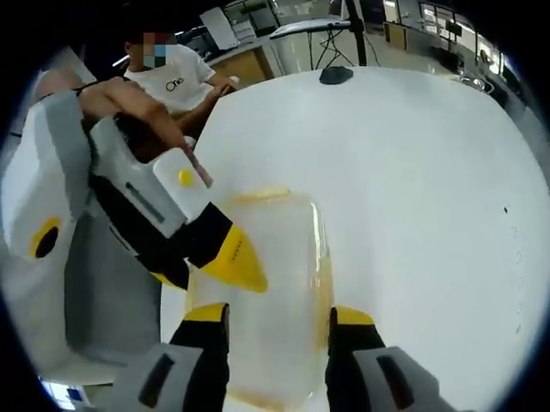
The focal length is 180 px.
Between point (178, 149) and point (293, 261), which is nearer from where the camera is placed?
point (178, 149)

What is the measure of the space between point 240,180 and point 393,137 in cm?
25.1

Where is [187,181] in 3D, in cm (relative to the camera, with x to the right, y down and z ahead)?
(-3.9, -1.7, 7.3)

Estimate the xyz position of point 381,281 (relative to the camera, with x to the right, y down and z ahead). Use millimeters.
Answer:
(109, 63, 154)

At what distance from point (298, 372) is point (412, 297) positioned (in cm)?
14.4

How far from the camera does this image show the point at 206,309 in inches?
3.63

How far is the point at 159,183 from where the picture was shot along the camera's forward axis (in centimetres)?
6.0

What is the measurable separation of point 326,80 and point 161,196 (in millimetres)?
435

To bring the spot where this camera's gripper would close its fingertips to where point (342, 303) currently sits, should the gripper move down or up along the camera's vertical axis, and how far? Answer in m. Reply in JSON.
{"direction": "down", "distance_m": 0.030}

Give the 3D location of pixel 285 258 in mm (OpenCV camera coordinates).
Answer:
(11, 44, 199)

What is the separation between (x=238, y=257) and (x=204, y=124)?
0.723 meters

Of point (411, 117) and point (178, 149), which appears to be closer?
point (178, 149)

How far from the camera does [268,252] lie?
209 mm

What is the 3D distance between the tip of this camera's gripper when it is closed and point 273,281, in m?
0.068

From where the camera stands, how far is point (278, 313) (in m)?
0.176

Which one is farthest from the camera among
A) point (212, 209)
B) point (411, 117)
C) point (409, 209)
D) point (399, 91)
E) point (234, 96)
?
point (234, 96)

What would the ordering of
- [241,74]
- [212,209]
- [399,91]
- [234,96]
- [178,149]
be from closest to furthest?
[178,149], [212,209], [399,91], [234,96], [241,74]

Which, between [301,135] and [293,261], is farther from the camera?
[301,135]

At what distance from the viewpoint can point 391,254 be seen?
16.1 centimetres

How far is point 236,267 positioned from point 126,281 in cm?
27.7

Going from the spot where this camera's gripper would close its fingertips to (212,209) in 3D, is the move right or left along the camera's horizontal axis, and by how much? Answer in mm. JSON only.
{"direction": "left", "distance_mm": 44}

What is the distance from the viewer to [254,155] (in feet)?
0.934

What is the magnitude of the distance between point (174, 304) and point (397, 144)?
0.414 metres

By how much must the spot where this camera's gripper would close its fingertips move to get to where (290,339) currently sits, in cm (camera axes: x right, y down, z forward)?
(0.5, 7.2, 3.2)

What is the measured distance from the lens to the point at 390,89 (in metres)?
0.260

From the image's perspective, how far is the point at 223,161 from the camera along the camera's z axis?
30.6 centimetres

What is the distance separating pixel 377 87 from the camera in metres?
0.274
